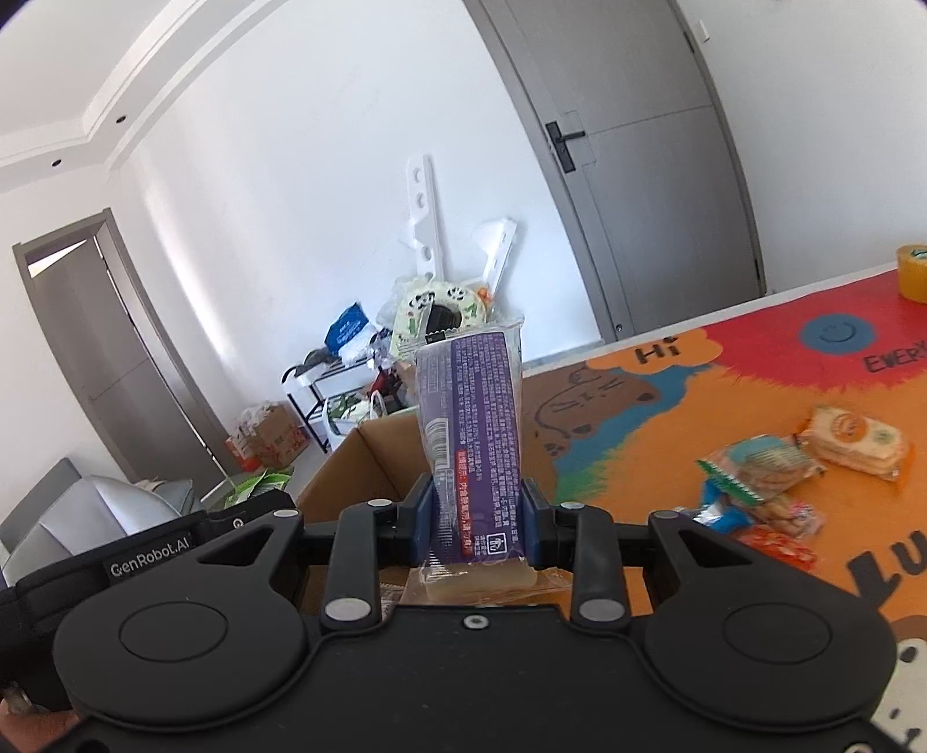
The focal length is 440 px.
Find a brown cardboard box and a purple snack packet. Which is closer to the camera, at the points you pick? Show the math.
Brown cardboard box: at (378, 461), depth: about 36.5 cm
Purple snack packet: at (468, 416), depth: about 13.7 cm
Comparison: 13.7 < 36.5
Answer: purple snack packet
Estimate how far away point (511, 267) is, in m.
1.840
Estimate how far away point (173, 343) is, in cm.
219.5
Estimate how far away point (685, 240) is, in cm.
164.2
